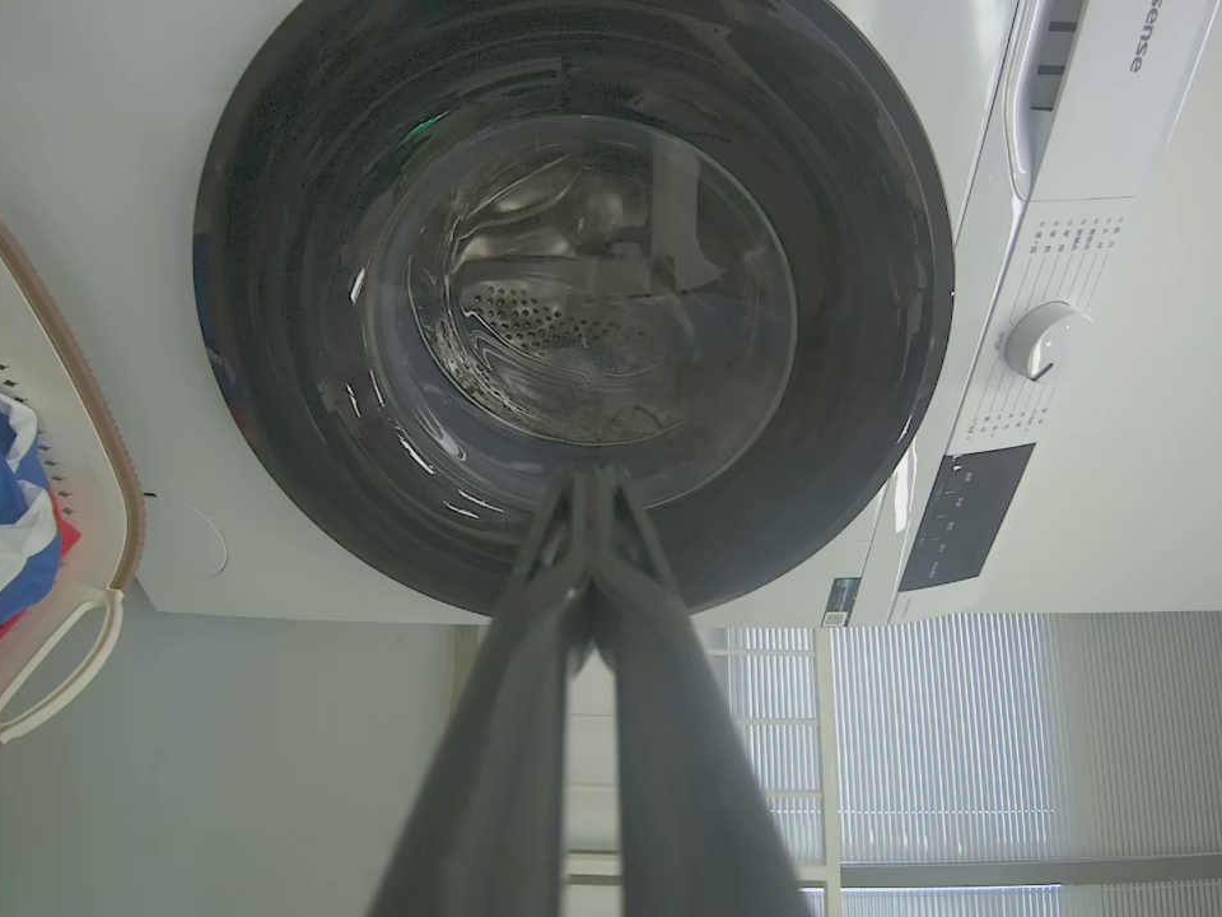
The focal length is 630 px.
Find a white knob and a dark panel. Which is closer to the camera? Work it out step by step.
White knob: at (1039, 340), depth ≈ 43.4 cm
Dark panel: at (964, 515), depth ≈ 53.8 cm
Compare the depths: 43.4 < 53.8
Answer: white knob
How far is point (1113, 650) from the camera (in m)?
1.715
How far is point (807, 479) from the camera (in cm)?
46.4
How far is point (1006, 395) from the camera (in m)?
0.477
